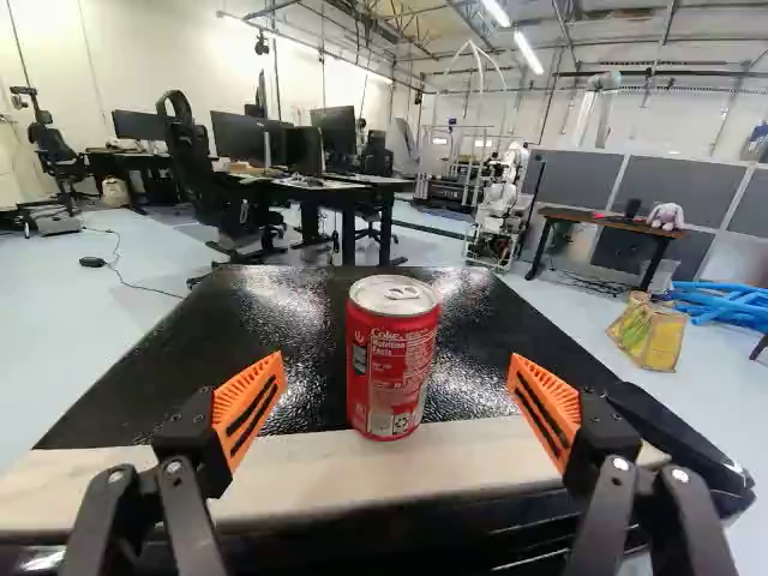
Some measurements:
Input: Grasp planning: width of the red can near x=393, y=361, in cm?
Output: 5.4 cm
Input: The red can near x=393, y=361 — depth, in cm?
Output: 16.7 cm
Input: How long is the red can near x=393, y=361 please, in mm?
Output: 112 mm
